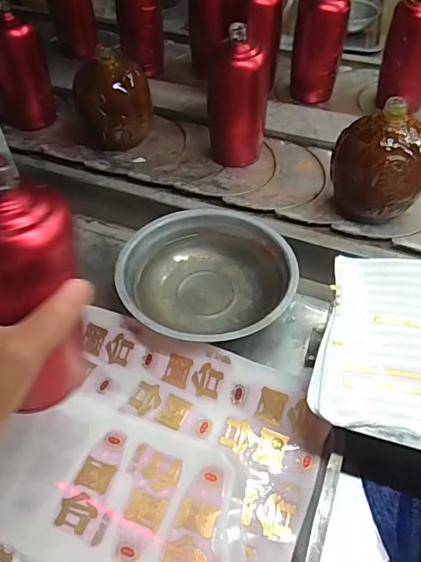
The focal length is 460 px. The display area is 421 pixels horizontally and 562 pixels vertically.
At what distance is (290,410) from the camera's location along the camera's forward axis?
0.44 m

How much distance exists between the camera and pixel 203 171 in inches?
27.05

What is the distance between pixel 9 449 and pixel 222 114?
493 mm

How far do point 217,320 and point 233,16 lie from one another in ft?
1.88

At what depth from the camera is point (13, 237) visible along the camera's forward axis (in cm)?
25.9

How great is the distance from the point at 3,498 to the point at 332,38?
774mm

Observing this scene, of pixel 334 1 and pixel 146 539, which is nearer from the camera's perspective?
pixel 146 539

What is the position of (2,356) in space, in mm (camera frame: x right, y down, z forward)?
(-115, 42, 252)

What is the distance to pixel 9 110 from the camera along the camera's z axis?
0.77m

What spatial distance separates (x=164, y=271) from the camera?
1.841 ft

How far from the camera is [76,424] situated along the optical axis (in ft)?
1.45

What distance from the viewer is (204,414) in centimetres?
44.9

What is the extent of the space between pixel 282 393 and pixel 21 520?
9.96 inches

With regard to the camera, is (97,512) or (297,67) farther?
(297,67)

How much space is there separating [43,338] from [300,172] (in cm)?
51.6

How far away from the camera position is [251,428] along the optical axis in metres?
0.44

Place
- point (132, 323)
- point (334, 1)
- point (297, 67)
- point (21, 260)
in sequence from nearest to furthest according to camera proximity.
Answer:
point (21, 260)
point (132, 323)
point (334, 1)
point (297, 67)

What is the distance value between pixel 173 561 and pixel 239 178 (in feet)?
1.59

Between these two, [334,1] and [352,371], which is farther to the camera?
[334,1]

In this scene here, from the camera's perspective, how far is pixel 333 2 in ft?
2.32

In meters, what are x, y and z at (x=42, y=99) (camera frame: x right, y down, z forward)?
(-0.281, -0.304, 0.758)

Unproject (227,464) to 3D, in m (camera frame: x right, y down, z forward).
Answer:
(0.016, 0.166, 0.417)

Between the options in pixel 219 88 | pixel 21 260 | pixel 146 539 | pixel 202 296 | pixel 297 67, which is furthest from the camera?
pixel 297 67
